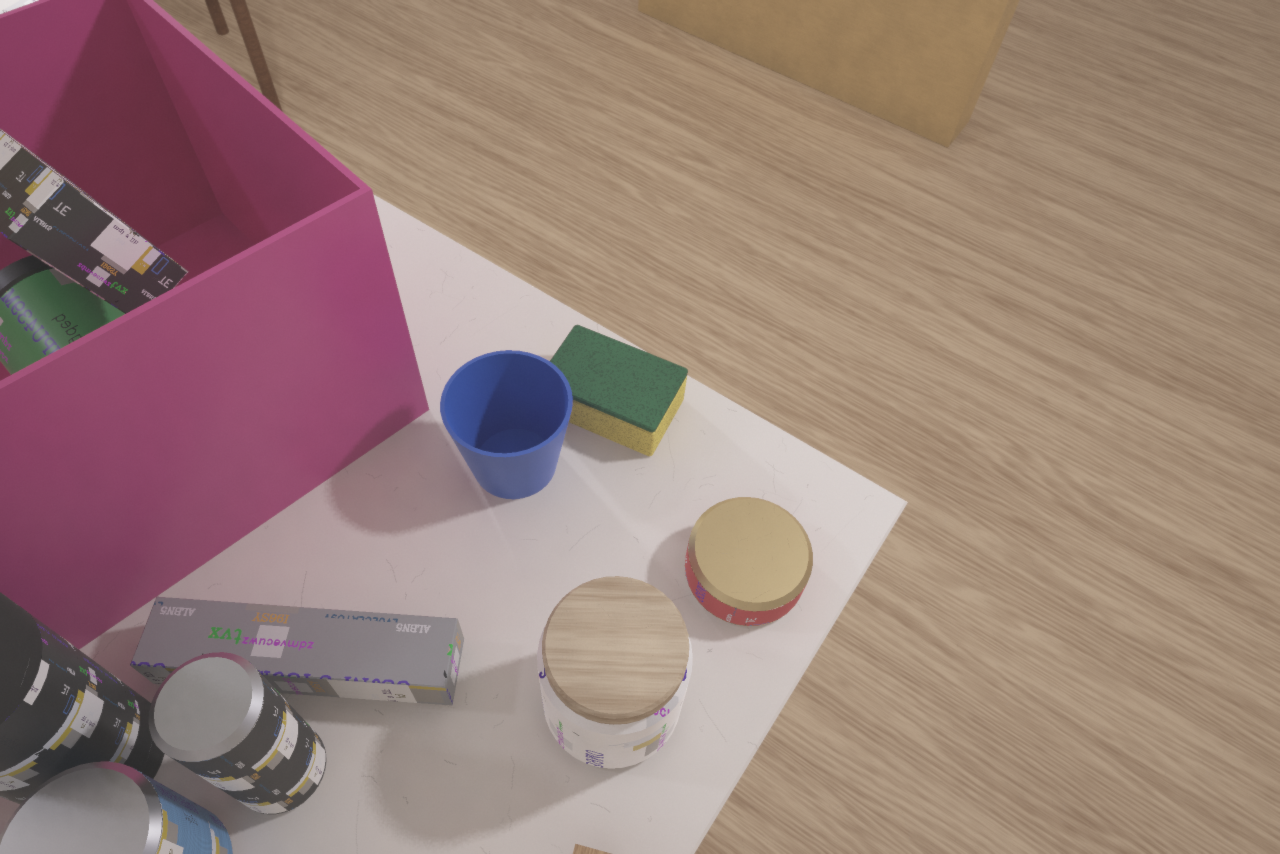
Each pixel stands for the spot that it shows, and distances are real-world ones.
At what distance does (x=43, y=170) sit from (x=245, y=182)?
0.234m

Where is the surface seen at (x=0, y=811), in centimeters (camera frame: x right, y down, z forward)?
(-37.4, 22.5, 51.7)

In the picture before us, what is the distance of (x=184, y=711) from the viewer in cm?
42.4

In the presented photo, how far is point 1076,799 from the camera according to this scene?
1.204 meters

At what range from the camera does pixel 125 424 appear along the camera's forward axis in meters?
0.486

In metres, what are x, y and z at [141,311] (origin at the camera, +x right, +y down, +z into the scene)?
(-0.253, -0.059, 0.450)

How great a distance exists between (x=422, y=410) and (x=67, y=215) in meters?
0.280

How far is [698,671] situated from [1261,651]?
1.186m

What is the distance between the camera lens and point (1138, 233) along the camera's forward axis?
1.843 m

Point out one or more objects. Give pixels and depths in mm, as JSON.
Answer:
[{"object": "cup", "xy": [508, 420], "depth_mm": 672}]

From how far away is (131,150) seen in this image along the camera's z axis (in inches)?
27.56

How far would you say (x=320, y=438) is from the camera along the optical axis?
2.020 ft

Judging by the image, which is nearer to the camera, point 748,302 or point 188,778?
point 188,778

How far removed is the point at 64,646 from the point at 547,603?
277 millimetres

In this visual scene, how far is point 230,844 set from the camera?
50.7 cm

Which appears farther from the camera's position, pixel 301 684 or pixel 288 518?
pixel 288 518

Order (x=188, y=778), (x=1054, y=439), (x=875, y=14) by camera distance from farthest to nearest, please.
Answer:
(x=875, y=14)
(x=1054, y=439)
(x=188, y=778)

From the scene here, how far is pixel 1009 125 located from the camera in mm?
2026
